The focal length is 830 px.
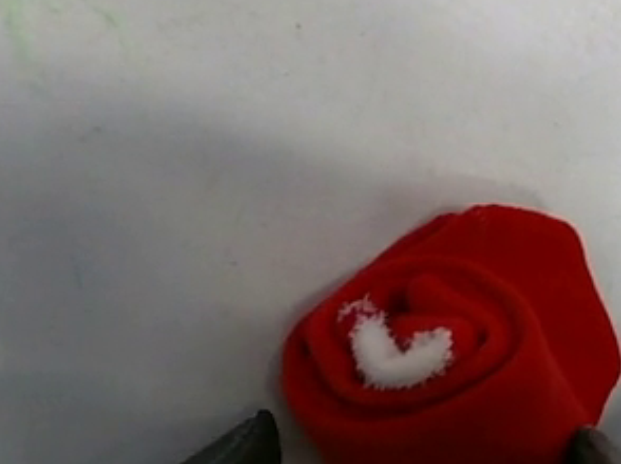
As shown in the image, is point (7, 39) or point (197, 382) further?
point (197, 382)

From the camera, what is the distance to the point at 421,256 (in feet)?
0.510

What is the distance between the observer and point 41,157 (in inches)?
5.14

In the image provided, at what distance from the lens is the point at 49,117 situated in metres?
0.131

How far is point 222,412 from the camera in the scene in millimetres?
150

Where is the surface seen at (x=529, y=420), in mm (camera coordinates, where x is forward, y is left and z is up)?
(136, -37, -32)

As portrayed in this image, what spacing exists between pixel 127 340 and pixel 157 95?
39 millimetres

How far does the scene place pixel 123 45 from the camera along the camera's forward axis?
0.134 meters

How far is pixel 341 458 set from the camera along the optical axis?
0.142 metres

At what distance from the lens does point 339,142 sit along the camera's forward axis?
0.506 feet

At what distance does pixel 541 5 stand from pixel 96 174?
0.097 meters

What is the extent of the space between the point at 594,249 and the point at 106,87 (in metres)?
0.116

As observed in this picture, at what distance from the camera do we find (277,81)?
0.482 feet

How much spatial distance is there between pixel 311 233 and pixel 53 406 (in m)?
0.052

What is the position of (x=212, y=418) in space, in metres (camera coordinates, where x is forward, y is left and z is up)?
(0.149, 0.017, -0.033)

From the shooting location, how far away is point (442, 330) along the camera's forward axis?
0.140 m

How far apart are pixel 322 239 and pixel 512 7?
0.062 m

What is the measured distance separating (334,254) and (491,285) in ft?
0.098

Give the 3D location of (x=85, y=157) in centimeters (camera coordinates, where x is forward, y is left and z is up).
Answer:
(13.4, 3.3, 1.1)
